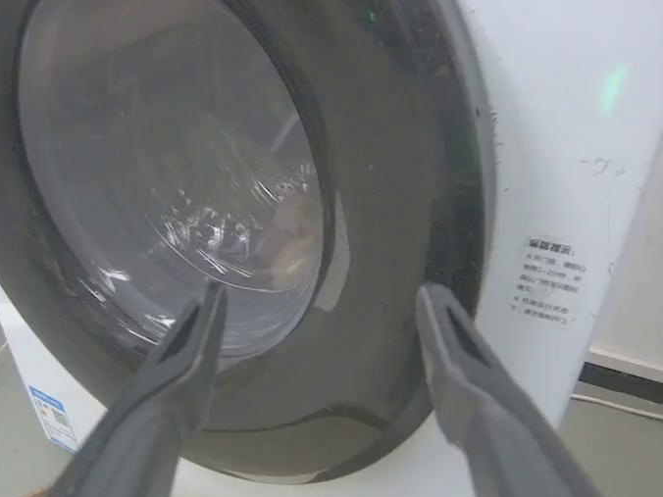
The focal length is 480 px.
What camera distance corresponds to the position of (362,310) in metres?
0.266

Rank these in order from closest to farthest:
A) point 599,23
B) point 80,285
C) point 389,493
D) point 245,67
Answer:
1. point 599,23
2. point 245,67
3. point 389,493
4. point 80,285

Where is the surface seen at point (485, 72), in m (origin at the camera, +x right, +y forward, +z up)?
(0.072, 0.233, 0.083)

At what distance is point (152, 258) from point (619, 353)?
0.769 metres

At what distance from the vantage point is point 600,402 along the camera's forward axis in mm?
816

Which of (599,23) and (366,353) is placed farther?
(366,353)

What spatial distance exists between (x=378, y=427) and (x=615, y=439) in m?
0.652

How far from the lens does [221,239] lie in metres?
0.398

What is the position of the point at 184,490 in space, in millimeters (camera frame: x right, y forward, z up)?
(-172, 537, -283)

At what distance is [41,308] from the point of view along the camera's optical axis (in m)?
0.446

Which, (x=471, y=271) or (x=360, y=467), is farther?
(x=360, y=467)

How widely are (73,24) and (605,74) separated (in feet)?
1.122

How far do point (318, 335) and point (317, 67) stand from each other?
0.155m

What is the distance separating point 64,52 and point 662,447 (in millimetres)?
932

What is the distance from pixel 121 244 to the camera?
451 mm

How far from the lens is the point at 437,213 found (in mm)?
220

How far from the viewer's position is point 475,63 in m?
0.226

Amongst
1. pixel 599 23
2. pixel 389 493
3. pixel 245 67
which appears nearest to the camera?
pixel 599 23

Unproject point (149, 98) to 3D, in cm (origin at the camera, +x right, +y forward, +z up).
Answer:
(-14.0, 36.5, 11.5)

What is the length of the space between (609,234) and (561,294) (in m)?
0.039

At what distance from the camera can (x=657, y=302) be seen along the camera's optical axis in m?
0.756

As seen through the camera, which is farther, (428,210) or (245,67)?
(245,67)

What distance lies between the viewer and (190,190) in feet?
1.289
